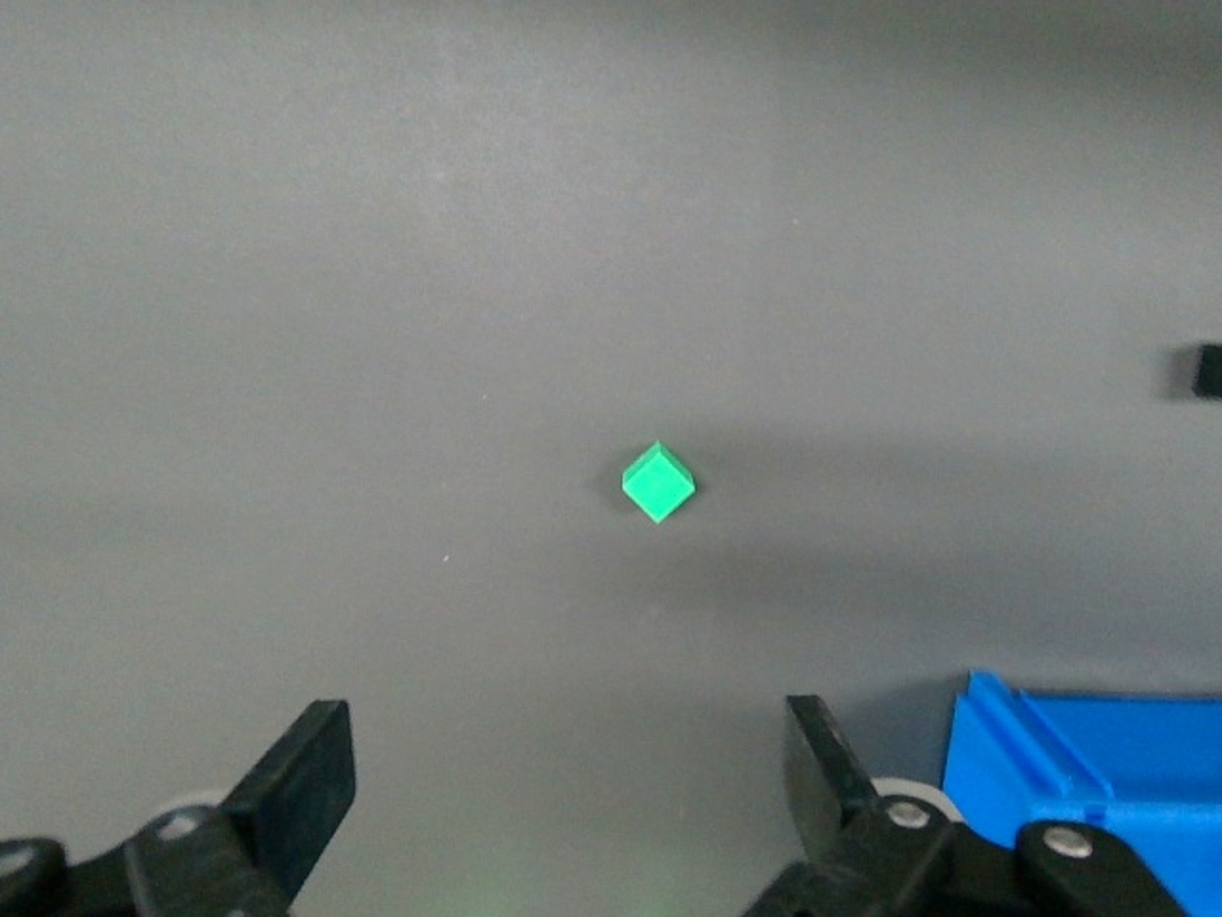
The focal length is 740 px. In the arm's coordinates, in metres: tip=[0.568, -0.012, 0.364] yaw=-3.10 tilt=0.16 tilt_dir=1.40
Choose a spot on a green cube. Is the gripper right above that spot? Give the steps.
Green cube: pixel (659, 482)
Going straight down, the gripper lands at: (618, 430)
Error right in the picture ≈ 0.028 m
Error up in the picture ≈ -0.029 m
Picture right, in the arm's axes = (cos(yaw), sin(yaw)) = (cos(-3.10), sin(-3.10)) = (-0.999, -0.042)
Picture up, in the arm's axes = (-sin(yaw), cos(yaw)) = (0.042, -0.999)
Move = error right × picture right + error up × picture up = 0.028 × (-0.999, -0.042) + (-0.029) × (0.042, -0.999) = (-0.029, 0.028) m
Goal = tip + move = (0.568, -0.012) + (-0.029, 0.028) = (0.539, 0.016) m
Distance to move = √((-0.029)² + 0.028²) = 0.040 m
Lined up (within 0.02 m)? 0.040 ≥ 0.02, so no
